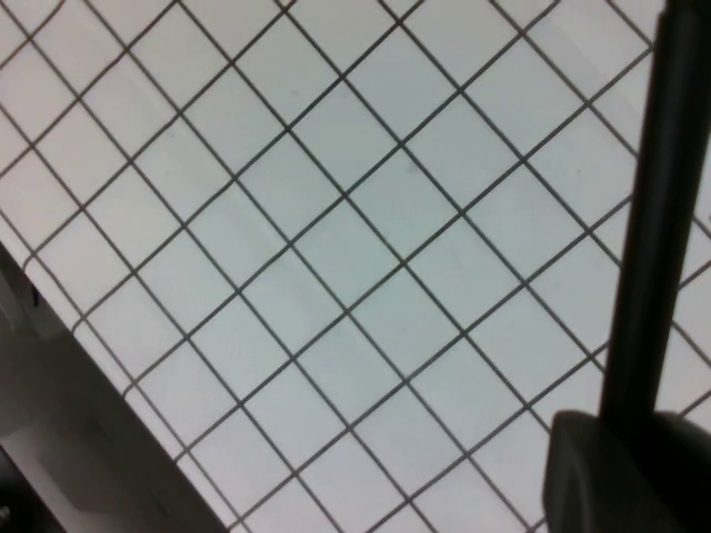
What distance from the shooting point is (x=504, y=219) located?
327 mm

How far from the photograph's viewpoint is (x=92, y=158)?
1.200ft

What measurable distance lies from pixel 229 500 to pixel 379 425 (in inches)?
3.79

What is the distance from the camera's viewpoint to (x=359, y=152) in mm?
340

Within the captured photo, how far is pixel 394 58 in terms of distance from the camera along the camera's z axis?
0.330m

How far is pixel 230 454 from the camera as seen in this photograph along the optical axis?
36.9cm

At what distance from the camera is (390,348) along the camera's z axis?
345 millimetres

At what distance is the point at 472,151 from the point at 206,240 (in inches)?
5.72

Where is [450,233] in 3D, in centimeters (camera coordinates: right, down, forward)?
(4.8, -2.3, 33.4)

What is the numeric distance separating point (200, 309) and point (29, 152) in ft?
0.425

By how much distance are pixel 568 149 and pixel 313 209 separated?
0.126m

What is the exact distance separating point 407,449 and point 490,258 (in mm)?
107

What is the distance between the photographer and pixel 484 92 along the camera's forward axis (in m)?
0.322

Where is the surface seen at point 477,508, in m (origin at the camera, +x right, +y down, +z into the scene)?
(0.063, 0.115, 0.343)

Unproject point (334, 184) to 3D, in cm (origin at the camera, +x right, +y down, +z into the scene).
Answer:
(-0.9, -4.9, 34.3)

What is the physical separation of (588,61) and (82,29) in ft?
0.849

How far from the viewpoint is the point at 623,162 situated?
12.24 inches

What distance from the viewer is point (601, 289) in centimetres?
31.9
